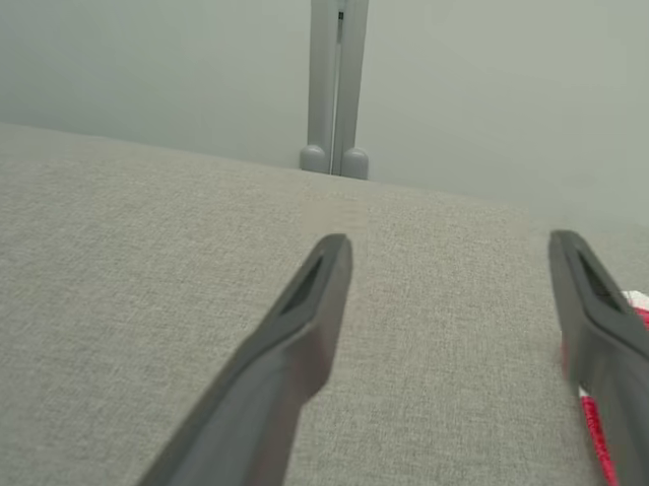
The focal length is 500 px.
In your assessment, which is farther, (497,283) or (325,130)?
(325,130)

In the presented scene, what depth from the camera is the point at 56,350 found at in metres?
0.26

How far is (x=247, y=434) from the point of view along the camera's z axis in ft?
0.23

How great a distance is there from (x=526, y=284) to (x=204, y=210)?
0.722 feet

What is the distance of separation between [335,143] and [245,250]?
434 millimetres

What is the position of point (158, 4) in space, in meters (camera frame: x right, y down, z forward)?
(-0.209, -0.306, 0.671)

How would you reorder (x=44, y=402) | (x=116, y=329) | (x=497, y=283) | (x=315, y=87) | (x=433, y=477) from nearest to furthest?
(x=433, y=477), (x=44, y=402), (x=116, y=329), (x=497, y=283), (x=315, y=87)

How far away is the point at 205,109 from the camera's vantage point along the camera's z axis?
0.73 metres

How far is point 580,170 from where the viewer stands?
2.225ft

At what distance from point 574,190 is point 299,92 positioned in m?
0.43

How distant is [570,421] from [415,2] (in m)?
0.55

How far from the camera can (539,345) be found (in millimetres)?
268

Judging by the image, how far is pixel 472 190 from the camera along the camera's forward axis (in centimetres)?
72.7

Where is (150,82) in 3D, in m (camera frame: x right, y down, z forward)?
(-0.232, -0.220, 0.726)

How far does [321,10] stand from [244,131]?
20.2 centimetres

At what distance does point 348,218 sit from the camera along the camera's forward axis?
14.15 inches

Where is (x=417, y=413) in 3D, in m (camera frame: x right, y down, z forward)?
(0.043, 0.078, 0.231)

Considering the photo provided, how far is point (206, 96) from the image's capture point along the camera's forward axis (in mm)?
722

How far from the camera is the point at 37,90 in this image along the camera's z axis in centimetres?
76.1

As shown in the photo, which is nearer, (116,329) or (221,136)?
(116,329)

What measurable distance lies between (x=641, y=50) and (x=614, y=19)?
5.7 centimetres

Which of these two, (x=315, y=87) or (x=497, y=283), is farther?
(x=315, y=87)

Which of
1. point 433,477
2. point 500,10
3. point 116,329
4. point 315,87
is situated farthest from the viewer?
point 315,87
